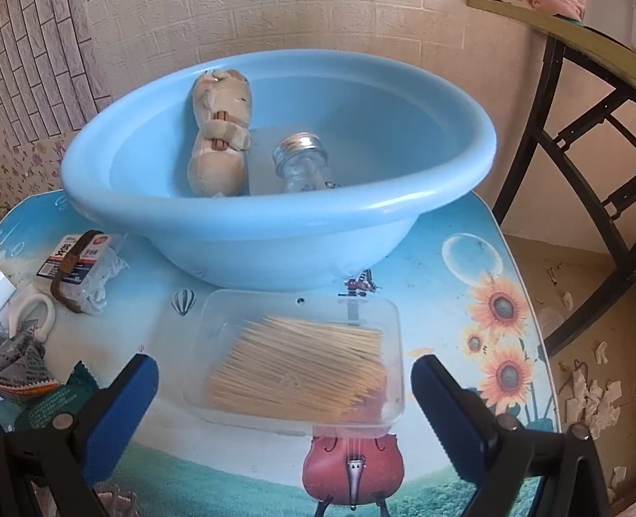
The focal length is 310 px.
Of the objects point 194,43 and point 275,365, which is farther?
point 194,43

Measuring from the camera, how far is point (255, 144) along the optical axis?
255 mm

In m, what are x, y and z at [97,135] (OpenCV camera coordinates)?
(-0.137, -0.081, 0.145)

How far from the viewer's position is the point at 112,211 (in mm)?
82

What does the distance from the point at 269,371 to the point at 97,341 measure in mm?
115

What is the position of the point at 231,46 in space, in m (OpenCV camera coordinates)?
(-0.176, -0.473, 0.538)

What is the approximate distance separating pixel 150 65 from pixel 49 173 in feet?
2.337

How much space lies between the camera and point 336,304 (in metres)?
0.171

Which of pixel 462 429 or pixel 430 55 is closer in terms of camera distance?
pixel 462 429

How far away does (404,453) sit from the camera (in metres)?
0.117

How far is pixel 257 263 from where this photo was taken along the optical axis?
0.131m

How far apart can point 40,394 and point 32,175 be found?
4.345ft

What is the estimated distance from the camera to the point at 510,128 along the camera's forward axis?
60.3cm

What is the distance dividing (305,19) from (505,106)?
19.39 inches

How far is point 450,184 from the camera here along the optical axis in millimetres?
92

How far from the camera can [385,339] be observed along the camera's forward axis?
15.7 centimetres

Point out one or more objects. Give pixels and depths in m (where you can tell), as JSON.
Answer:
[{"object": "table", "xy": [437, 462], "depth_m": 0.112}, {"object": "small glass bottle", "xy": [302, 163]}, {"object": "blue basin", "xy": [289, 235], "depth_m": 0.081}, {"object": "clear toothpick box", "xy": [298, 363]}, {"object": "plush toy", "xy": [222, 139], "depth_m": 0.199}]

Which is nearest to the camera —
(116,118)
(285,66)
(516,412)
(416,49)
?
(516,412)
